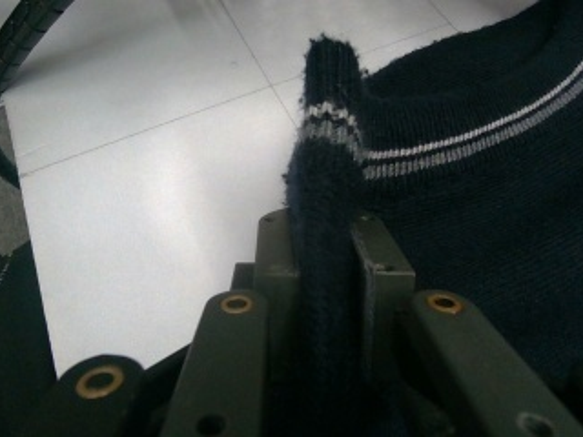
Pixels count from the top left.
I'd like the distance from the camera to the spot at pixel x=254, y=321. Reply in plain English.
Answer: About 6.9 cm.
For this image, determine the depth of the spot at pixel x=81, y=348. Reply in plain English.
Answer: 12.5 cm.
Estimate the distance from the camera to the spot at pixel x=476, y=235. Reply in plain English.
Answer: 12.5 cm, roughly.
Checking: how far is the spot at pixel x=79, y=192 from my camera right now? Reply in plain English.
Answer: 14.7 cm from the camera.
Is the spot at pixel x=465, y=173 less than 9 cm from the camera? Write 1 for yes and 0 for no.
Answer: 0
